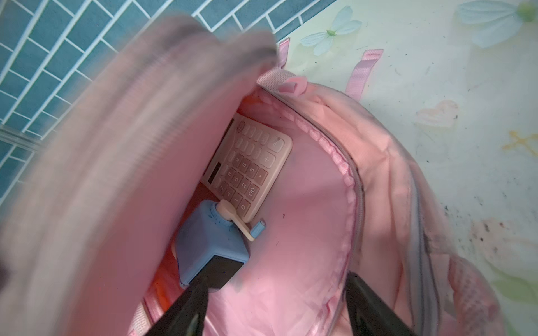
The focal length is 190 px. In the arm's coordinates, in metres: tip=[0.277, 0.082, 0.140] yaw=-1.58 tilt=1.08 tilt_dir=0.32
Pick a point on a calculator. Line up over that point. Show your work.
Calculator: pixel (253, 166)
Where the gripper would land: (339, 287)
Error right in the picture ~ -0.058 m
Error up in the picture ~ 0.110 m
Picture right, in the arm's axes = (cos(yaw), sin(yaw)) = (cos(-1.58), sin(-1.58)) = (-0.009, -1.000)
Picture up, in the arm's axes = (-sin(yaw), cos(yaw)) = (1.000, -0.009)
Move = error right * picture right + error up * picture up = -0.058 * (-0.009, -1.000) + 0.110 * (1.000, -0.009) = (0.111, 0.057) m
Target = tip + move = (0.277, 0.082) + (0.111, 0.057) = (0.388, 0.139) m
Distance to move = sqrt(0.111**2 + 0.057**2) = 0.125 m
Lined up already (within 0.02 m)? 0.125 >= 0.02, so no
